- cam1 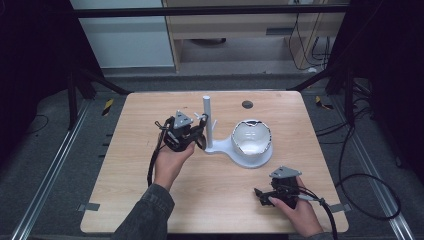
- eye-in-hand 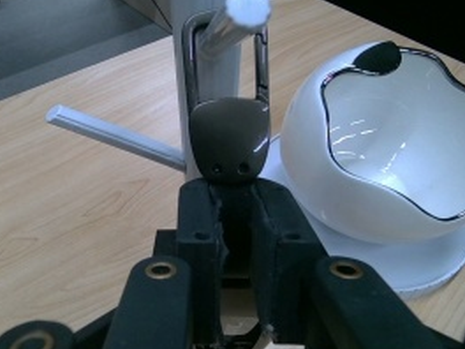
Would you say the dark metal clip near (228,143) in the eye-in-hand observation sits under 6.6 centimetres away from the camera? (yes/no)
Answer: no
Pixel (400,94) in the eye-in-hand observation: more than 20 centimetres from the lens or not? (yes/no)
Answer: yes
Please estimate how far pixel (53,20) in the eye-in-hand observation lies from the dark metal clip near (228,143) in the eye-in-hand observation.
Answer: around 188.0 centimetres
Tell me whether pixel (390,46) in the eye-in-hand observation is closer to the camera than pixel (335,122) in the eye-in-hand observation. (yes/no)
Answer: yes
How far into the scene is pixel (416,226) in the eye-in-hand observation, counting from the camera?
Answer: around 22.5 centimetres
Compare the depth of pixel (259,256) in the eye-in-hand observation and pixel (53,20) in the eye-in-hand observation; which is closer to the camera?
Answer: pixel (259,256) in the eye-in-hand observation
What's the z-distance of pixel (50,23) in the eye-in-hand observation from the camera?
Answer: around 164.0 centimetres
